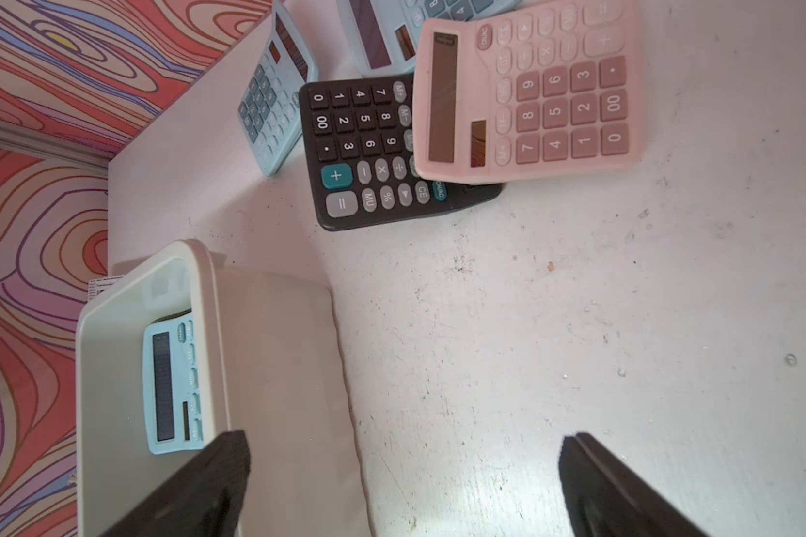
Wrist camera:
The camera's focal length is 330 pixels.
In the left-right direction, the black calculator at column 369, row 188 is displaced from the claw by 3.4 cm to the left.
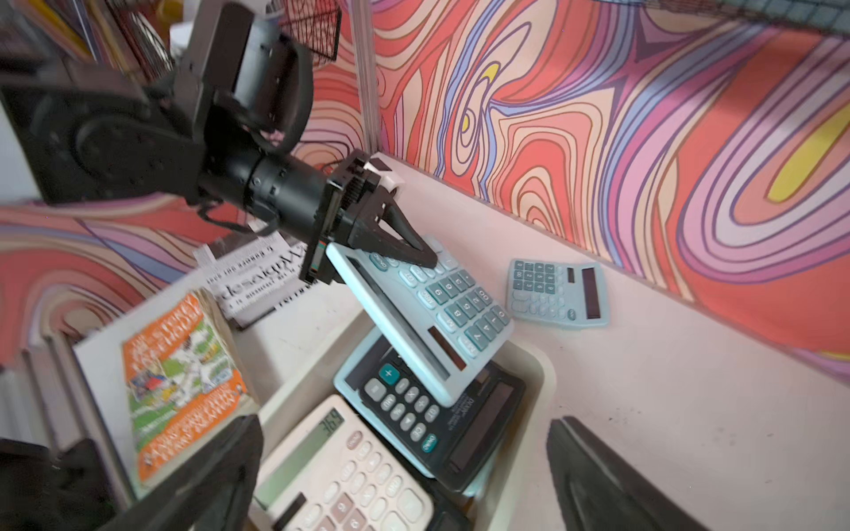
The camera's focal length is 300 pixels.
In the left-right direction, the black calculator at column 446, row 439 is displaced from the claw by 3.3 cm to the right.
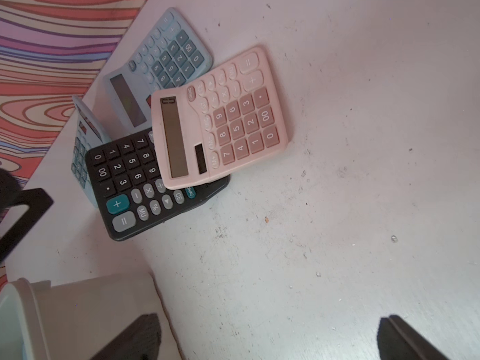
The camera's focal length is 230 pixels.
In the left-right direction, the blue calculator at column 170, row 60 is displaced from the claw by 14.6 cm to the left.
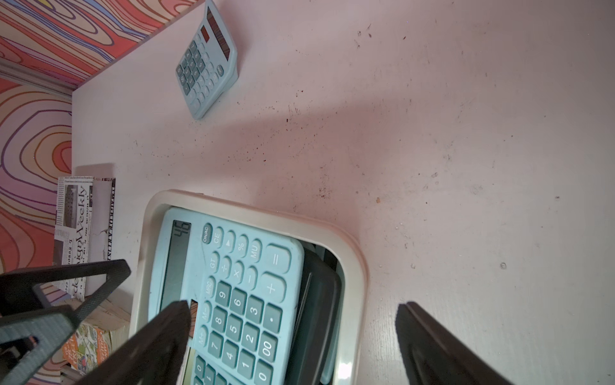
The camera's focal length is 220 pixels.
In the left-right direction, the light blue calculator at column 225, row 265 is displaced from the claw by 6.6 cm to the left.
